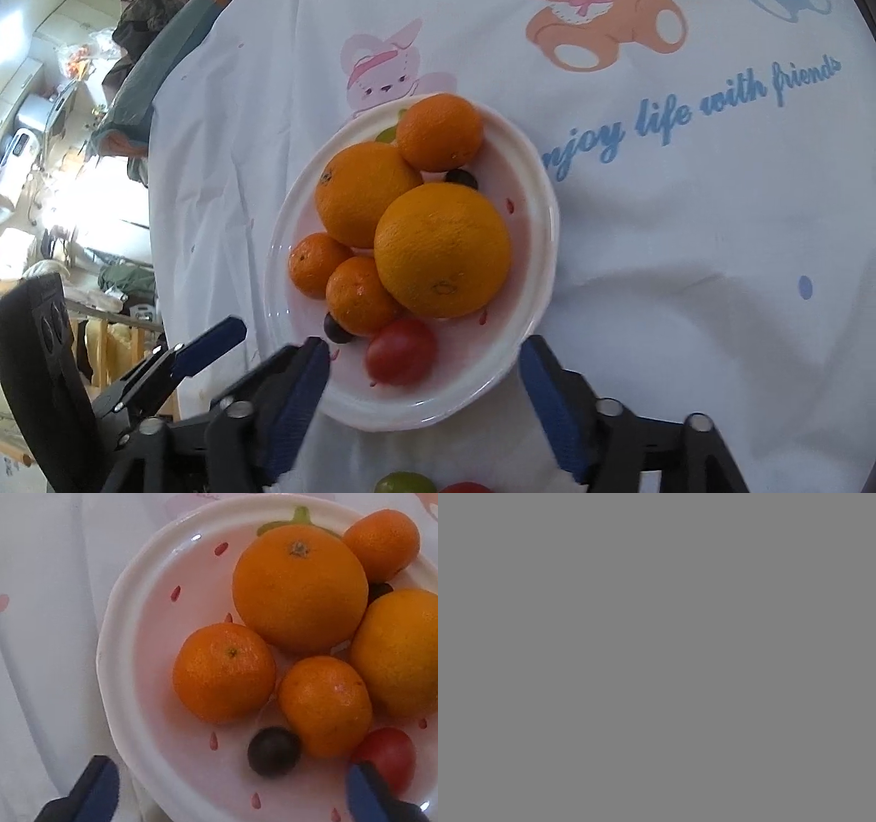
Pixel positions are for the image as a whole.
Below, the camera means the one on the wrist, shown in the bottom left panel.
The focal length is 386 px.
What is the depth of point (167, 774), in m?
0.146
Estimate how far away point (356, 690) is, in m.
0.153
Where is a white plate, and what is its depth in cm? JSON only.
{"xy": [135, 614], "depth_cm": 17.5}
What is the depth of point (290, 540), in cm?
16.2
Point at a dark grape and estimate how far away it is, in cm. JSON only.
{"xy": [272, 751], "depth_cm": 15.4}
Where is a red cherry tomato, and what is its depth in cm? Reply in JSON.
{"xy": [388, 755], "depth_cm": 15.0}
